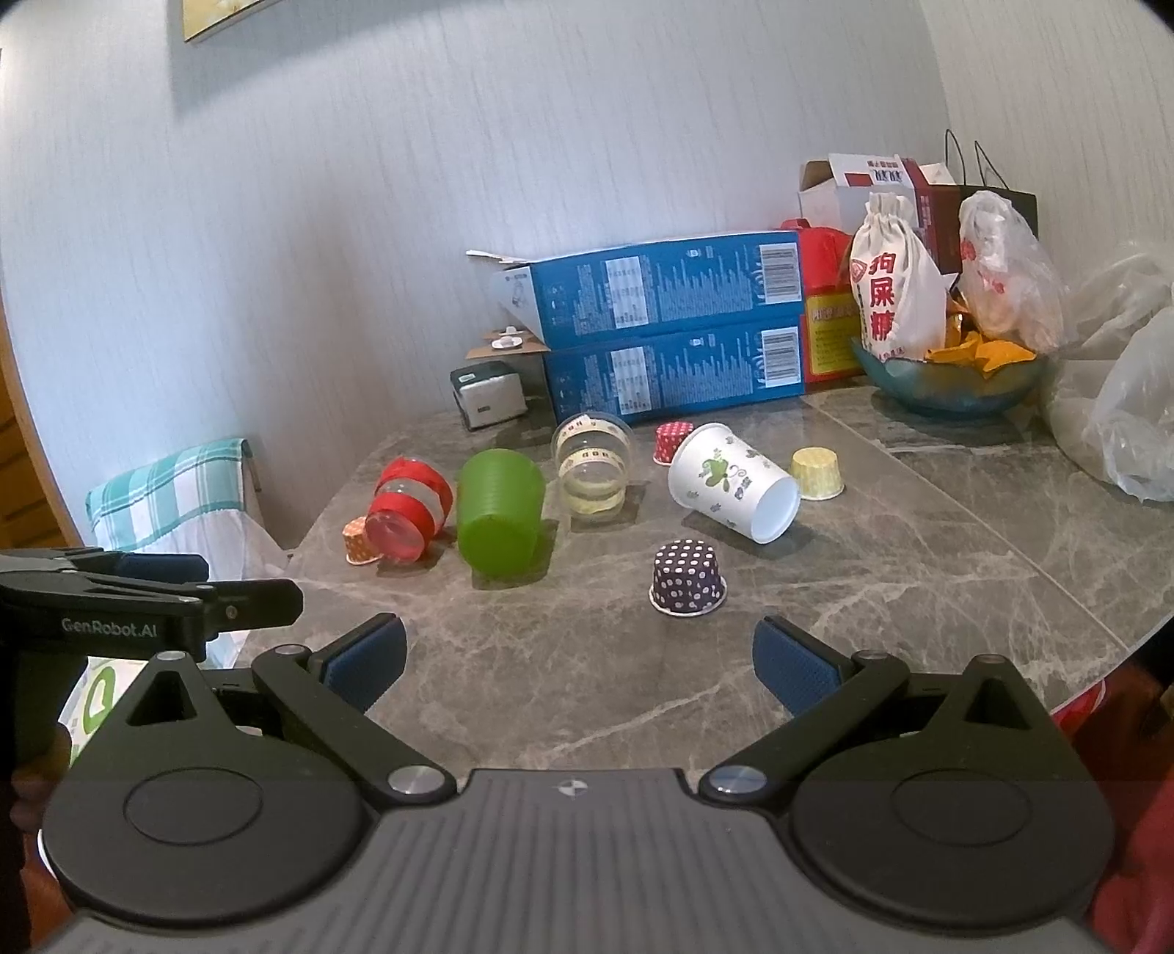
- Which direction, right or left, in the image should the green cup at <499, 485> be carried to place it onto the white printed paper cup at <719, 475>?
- Right.
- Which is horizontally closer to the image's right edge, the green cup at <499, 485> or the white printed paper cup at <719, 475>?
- The white printed paper cup.
